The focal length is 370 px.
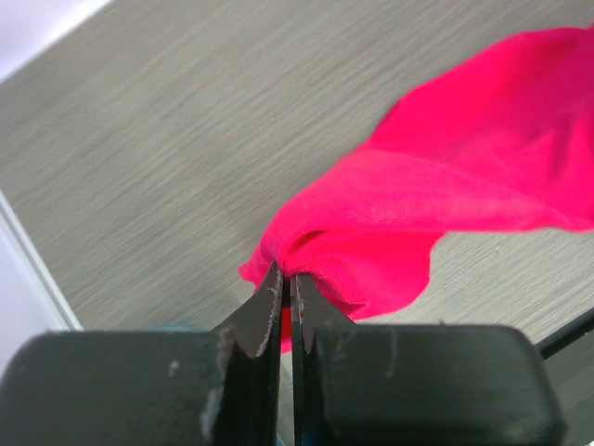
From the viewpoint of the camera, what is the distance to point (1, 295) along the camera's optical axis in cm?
48.0

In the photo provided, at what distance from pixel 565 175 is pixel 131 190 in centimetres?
52.7

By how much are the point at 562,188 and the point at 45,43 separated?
696mm

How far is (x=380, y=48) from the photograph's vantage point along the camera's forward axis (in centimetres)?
47.0

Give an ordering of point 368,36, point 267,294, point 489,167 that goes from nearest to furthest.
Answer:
point 267,294, point 489,167, point 368,36

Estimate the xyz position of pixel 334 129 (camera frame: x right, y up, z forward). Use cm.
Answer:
(4.7, 12.3, 47.1)

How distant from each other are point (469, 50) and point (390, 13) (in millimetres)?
112

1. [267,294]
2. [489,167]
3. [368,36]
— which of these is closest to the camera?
[267,294]

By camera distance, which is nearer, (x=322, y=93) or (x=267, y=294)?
(x=267, y=294)

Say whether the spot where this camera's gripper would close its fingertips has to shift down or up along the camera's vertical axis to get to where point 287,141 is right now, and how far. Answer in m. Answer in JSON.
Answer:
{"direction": "up", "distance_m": 0.127}

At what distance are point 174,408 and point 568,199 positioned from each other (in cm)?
47.0

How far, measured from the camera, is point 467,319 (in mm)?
447

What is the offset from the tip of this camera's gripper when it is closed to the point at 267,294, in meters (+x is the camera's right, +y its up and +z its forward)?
(-0.006, -0.002, -0.042)

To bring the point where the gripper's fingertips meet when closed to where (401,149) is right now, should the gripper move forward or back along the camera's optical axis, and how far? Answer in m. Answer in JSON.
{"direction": "forward", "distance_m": 0.289}

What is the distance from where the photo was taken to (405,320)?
0.453 metres

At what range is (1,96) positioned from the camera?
0.517 m

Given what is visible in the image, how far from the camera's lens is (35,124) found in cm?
51.1

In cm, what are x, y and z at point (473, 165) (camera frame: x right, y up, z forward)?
(19.9, 6.7, 41.1)

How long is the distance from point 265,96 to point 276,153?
7.9 cm

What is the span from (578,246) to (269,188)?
0.388 metres

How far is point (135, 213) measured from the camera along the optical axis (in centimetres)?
49.2

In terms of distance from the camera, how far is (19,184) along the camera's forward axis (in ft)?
1.670

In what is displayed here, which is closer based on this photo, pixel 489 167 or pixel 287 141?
pixel 489 167

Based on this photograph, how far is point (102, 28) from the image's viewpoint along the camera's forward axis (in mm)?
508

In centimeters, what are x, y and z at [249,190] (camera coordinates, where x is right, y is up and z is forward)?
(-6.4, 4.6, 47.9)

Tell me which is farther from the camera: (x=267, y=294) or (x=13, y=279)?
(x=13, y=279)

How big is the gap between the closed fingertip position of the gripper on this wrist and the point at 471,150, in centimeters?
35.5
